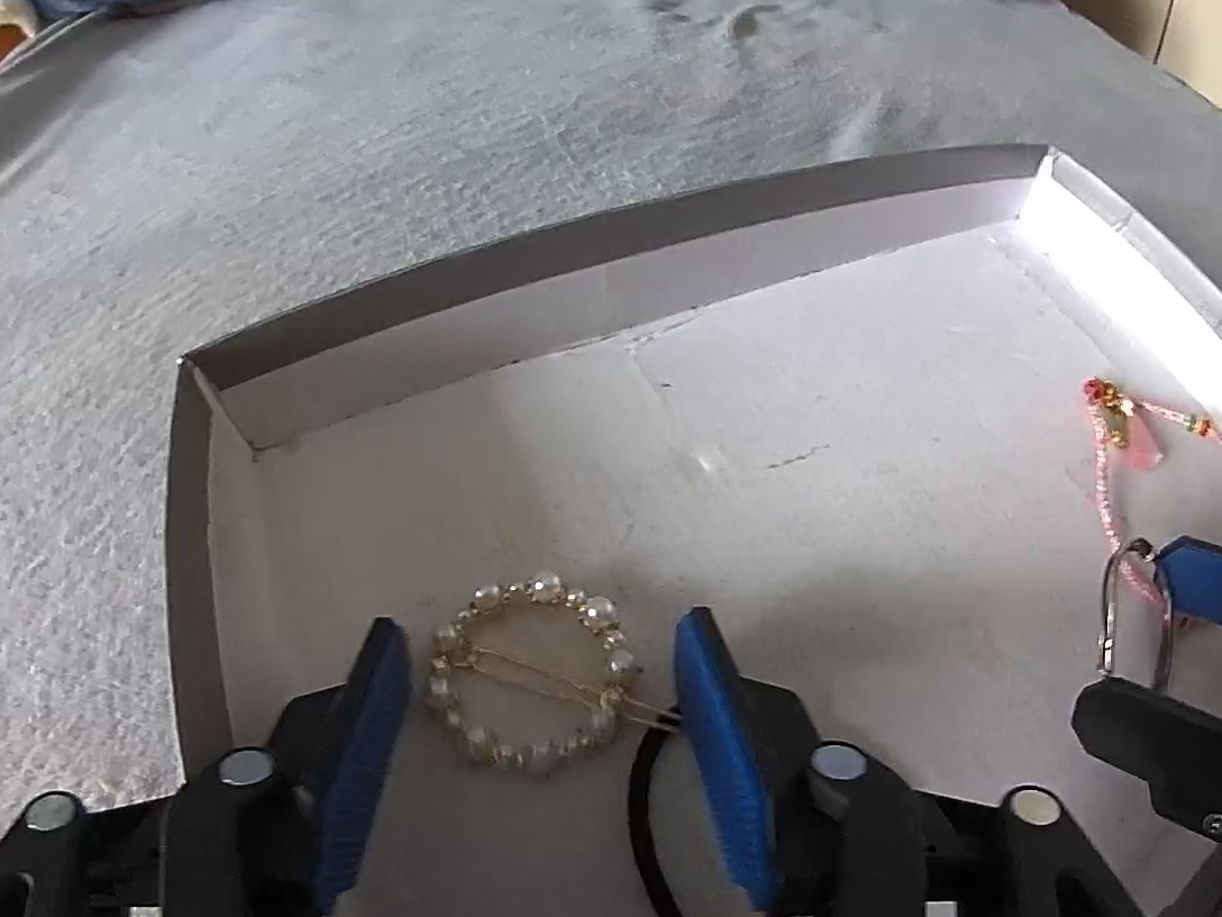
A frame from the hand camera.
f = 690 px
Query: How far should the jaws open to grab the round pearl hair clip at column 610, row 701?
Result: 1.5 inches.
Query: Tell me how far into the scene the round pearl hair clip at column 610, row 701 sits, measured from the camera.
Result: 4.8 inches.
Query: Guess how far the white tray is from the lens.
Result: 6.6 inches.
